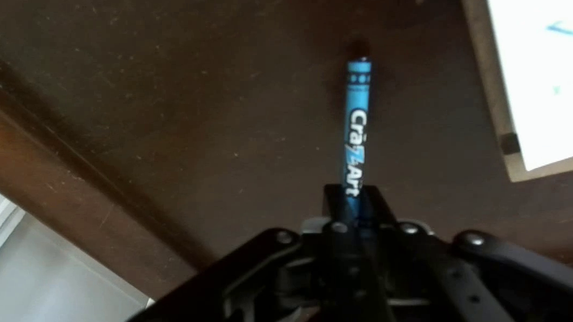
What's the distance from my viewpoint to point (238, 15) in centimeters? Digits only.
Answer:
15.1
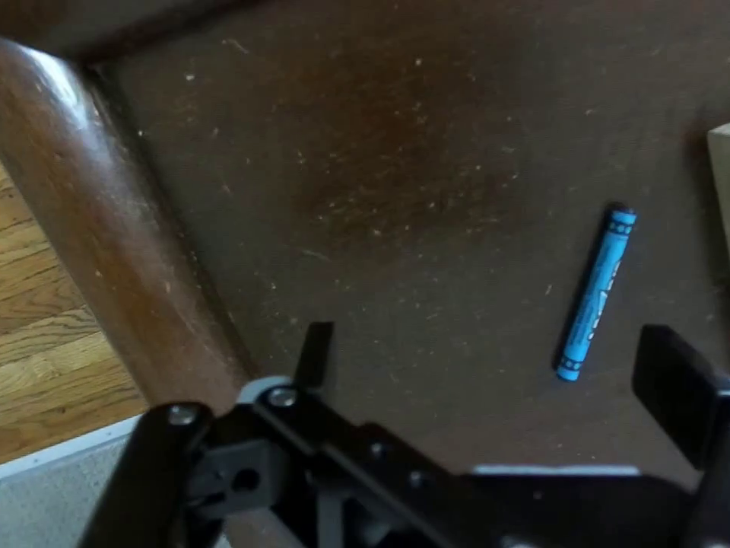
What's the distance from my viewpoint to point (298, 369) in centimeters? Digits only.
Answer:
12.9
